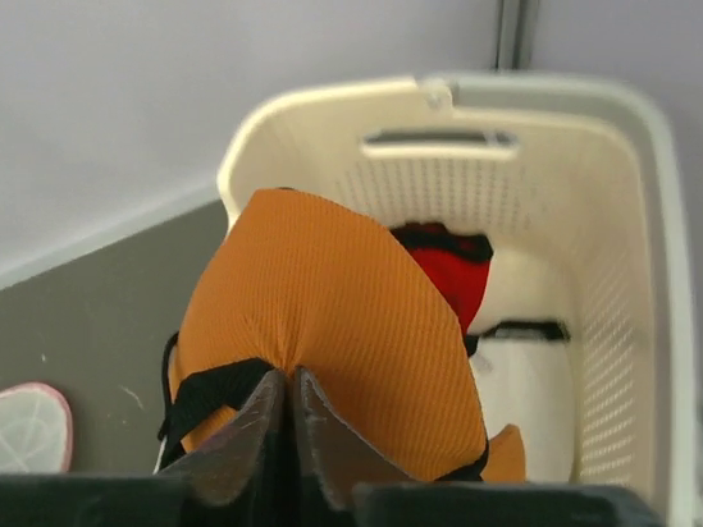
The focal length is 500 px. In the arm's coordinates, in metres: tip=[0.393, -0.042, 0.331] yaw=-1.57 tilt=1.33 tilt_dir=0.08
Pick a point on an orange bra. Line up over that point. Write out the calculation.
Orange bra: pixel (329, 320)
Going straight down, the gripper lands at: (403, 490)
Offset right in the image ≈ 0.012 m, ignoring height (the point only appears left of the landing spot because of the viewpoint)
Offset up in the image ≈ 0.019 m
Image right, in the arm's axes = (cos(yaw), sin(yaw)) = (cos(-1.57), sin(-1.57)) = (0.001, -1.000)
Image up, in the arm's axes = (-sin(yaw), cos(yaw)) = (1.000, 0.001)
Move = offset right × image right + offset up × image up = 0.012 × (0.001, -1.000) + 0.019 × (1.000, 0.001) = (0.019, -0.012) m
Goal = tip + move = (0.393, -0.042) + (0.019, -0.012) = (0.412, -0.054) m
Length of the move = √(0.019² + (-0.012)²) = 0.022 m
Lined up to begin with (within 0.02 m)? 0.022 ≥ 0.02, so no
